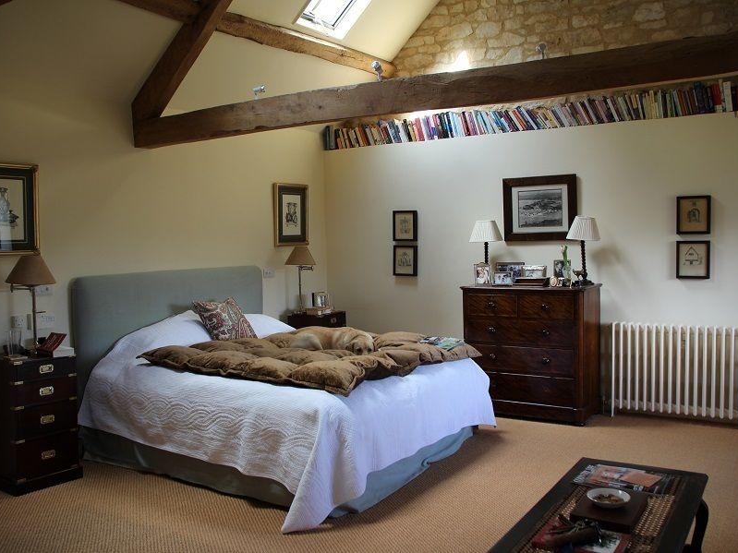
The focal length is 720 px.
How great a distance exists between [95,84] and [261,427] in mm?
2928

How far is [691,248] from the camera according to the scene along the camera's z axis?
5.67 m

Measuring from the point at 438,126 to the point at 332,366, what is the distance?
3390 millimetres

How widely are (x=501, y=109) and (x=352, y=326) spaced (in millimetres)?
2625

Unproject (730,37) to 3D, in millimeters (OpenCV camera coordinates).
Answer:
(1757, -1164, 3506)

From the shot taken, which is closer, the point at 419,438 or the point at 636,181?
the point at 419,438

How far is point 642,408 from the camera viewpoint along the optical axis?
585cm

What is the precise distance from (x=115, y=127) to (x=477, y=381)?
331 cm

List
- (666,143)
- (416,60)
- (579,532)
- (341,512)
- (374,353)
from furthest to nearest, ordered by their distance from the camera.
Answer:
(416,60), (666,143), (374,353), (341,512), (579,532)

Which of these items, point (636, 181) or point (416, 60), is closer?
point (636, 181)

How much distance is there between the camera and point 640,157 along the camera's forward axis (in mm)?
5835

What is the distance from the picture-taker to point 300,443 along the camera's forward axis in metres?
3.80

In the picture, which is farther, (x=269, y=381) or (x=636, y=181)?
(x=636, y=181)

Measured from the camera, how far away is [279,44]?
20.2 feet

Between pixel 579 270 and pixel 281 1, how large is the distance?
3333 millimetres

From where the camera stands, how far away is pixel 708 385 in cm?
567

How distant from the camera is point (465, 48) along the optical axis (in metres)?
6.97

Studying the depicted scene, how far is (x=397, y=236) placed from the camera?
7028 millimetres

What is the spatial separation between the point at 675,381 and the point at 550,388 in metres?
1.03

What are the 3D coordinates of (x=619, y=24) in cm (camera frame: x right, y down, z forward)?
(216, -218, 622)

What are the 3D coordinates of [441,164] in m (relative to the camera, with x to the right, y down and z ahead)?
(0.68, -1.05, 6.76)

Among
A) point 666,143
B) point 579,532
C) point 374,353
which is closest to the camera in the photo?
point 579,532

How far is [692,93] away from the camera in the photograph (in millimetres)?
5684
